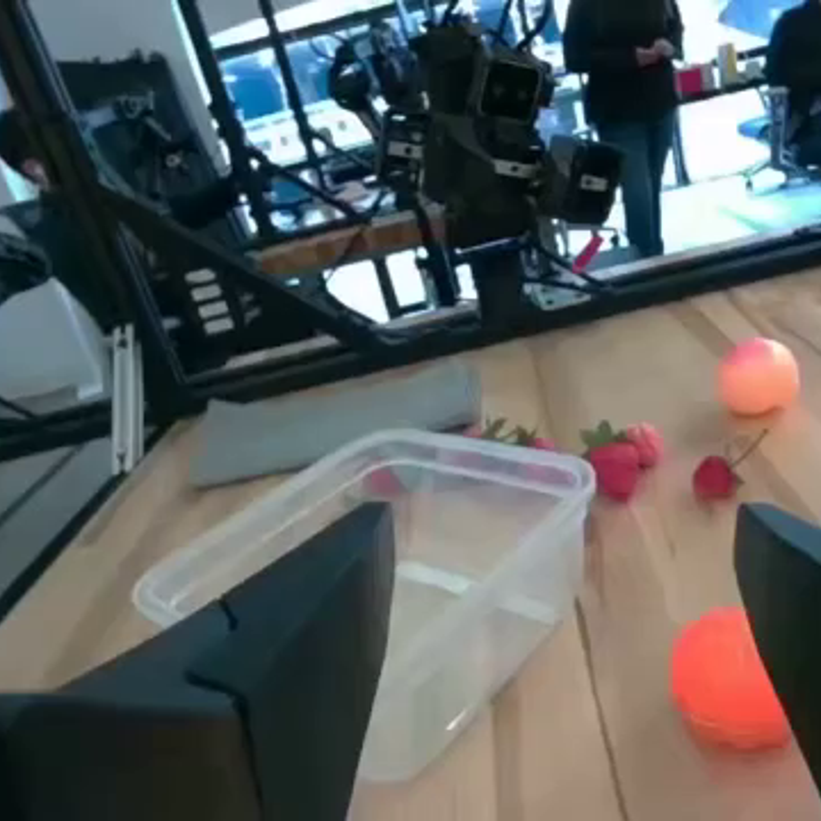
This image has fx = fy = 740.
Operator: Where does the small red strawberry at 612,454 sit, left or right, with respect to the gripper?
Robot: right
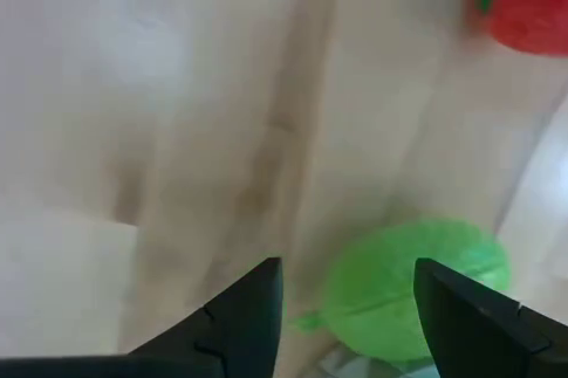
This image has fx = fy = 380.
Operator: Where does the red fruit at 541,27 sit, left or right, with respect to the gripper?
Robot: right
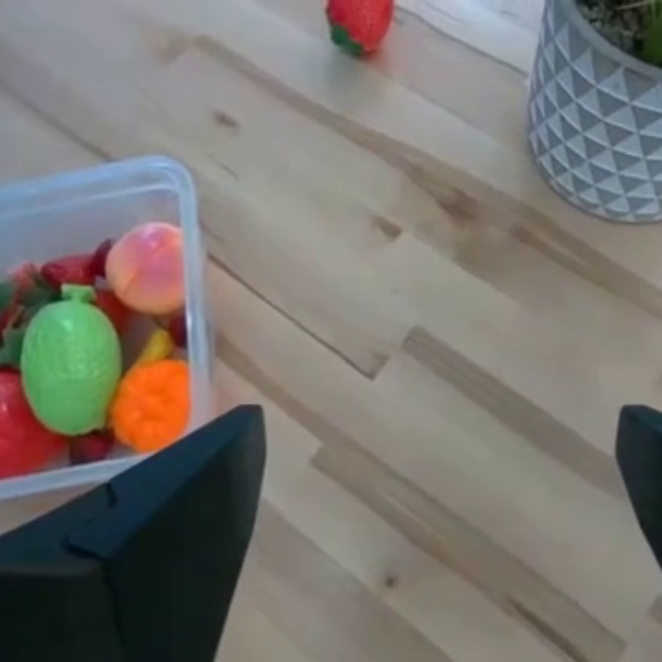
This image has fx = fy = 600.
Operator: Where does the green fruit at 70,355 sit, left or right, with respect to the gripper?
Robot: left
